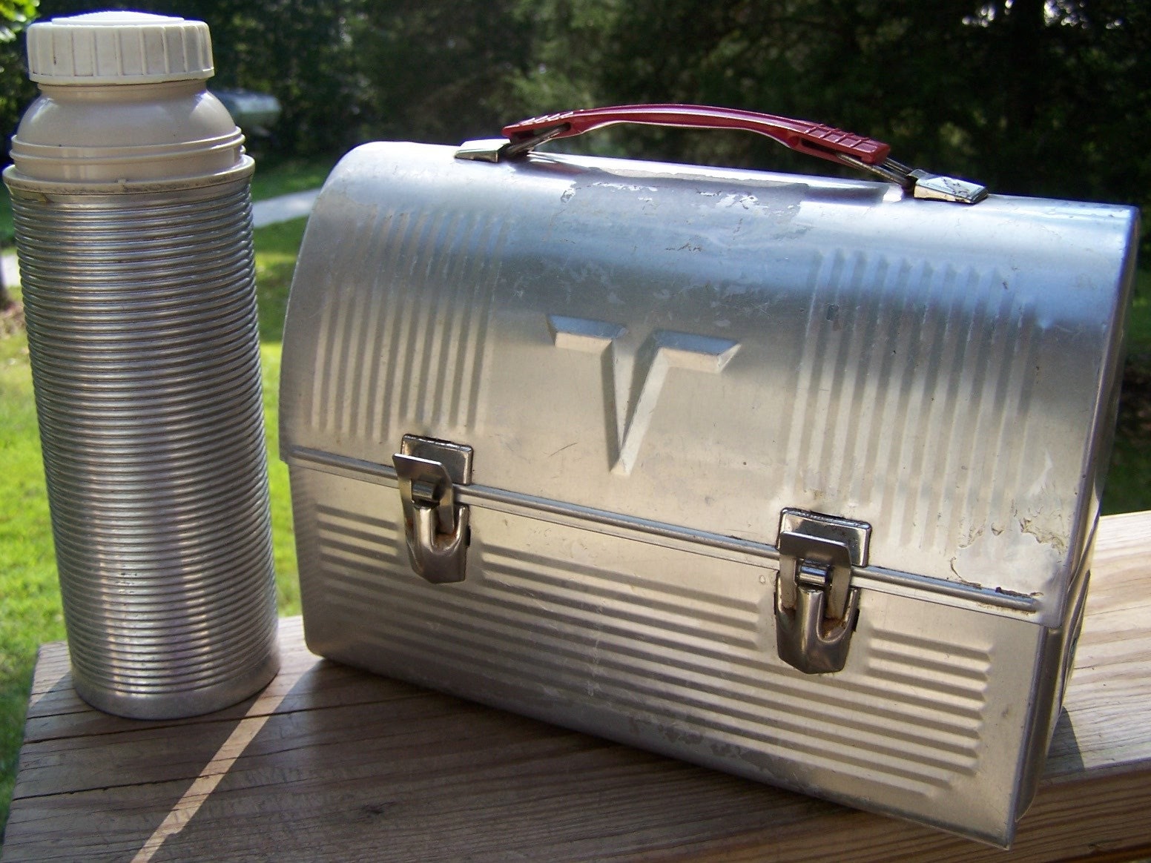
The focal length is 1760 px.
the metal lunch box near (x=711, y=451) span across: 24.8 centimetres.
width of the metal latch near (x=817, y=588) in scene: 2.4 centimetres.
the metal latch near (x=817, y=588) major axis length: 4.6 centimetres.
